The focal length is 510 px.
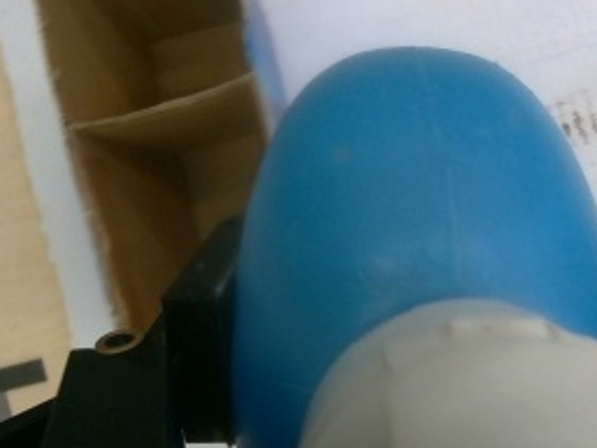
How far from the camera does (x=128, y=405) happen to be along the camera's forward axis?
0.212 feet

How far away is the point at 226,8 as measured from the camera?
0.389 m

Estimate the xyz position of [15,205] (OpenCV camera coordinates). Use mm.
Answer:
(-242, -16, 466)

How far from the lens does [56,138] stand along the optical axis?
44.4cm

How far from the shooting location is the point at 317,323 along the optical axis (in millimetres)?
71

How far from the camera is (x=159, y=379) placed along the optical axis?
0.068 meters

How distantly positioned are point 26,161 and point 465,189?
0.458m

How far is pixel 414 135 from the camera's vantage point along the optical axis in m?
0.078

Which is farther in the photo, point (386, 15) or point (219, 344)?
point (386, 15)

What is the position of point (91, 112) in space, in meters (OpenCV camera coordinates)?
(-0.113, -0.062, 0.295)

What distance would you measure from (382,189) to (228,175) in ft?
1.153

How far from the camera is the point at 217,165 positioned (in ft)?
1.371

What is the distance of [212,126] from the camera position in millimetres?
333

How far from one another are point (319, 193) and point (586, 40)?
41.3cm

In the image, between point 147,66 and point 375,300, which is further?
point 147,66

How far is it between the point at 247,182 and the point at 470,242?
1.167 feet

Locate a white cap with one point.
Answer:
(491, 414)
